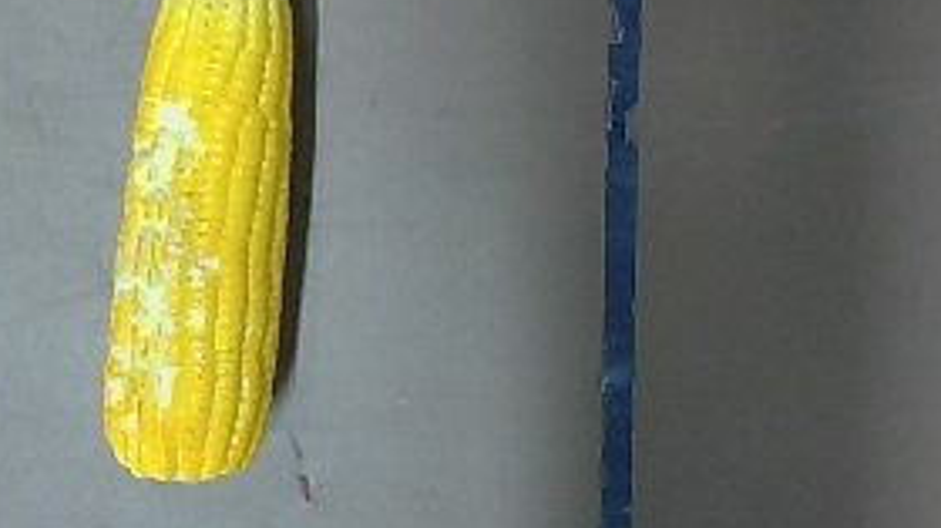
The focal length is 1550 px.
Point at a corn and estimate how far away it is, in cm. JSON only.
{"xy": [203, 233], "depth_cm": 46.2}
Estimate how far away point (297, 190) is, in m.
0.493
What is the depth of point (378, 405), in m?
0.506
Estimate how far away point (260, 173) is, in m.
0.464
